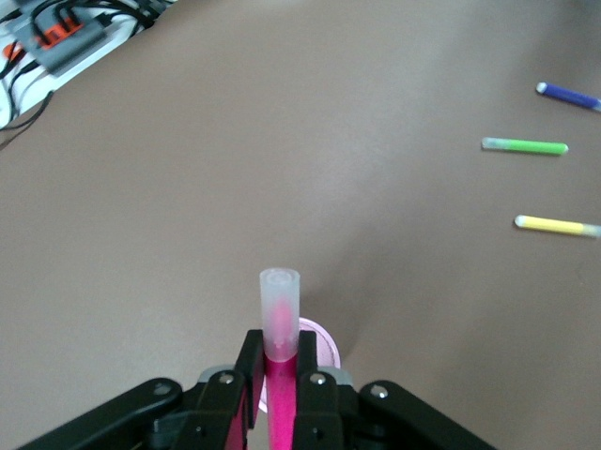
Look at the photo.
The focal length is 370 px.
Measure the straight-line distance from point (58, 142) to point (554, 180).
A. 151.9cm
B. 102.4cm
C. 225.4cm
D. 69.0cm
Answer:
D. 69.0cm
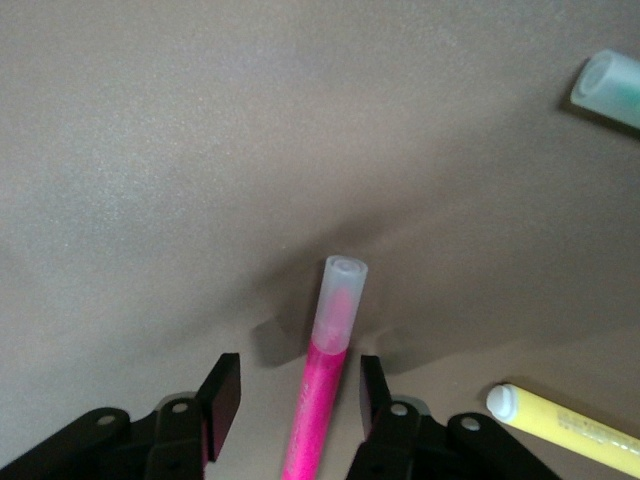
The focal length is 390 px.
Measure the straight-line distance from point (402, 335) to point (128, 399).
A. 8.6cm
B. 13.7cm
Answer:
B. 13.7cm
